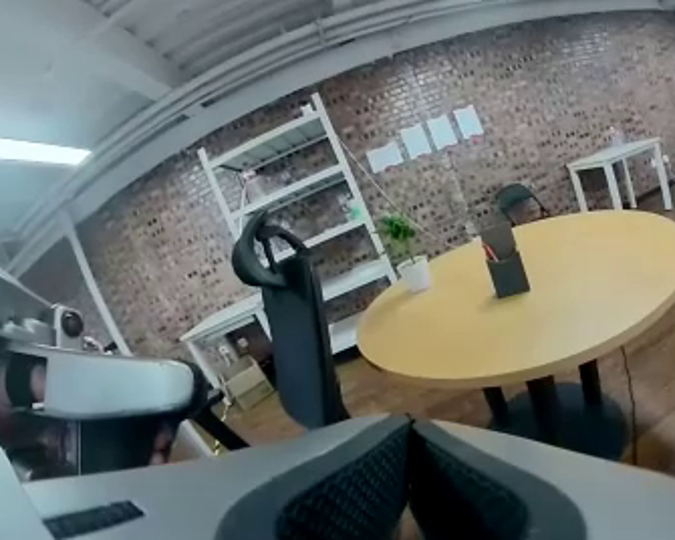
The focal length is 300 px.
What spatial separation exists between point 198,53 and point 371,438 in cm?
322.9

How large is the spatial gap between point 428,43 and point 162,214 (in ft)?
10.009

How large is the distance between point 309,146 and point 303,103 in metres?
0.408

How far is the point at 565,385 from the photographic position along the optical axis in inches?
41.52

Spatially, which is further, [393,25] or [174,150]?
[174,150]

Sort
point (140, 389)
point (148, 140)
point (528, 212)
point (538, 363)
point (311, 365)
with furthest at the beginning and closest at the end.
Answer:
point (148, 140) → point (528, 212) → point (311, 365) → point (538, 363) → point (140, 389)

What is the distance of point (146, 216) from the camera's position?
9.743 feet

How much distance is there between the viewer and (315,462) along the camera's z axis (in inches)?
2.99

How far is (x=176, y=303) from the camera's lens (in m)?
3.108

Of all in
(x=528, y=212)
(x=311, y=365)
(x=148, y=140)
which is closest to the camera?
(x=311, y=365)

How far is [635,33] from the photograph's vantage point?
1.953m

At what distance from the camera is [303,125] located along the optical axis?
2.117 m

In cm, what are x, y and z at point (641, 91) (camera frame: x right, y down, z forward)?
(342.0, -216.9, 209.6)

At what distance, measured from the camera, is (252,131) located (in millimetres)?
2711

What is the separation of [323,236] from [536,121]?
2374mm

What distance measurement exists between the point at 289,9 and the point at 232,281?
8.192 ft

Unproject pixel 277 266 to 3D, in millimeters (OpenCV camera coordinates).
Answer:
(-140, -7, 715)

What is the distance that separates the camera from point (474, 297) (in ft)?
2.371

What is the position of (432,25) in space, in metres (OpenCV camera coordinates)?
(0.781, -2.347, 2.314)

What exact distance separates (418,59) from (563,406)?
9.710 ft

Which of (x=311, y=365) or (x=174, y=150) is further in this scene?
(x=174, y=150)

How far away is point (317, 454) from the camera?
0.264 feet
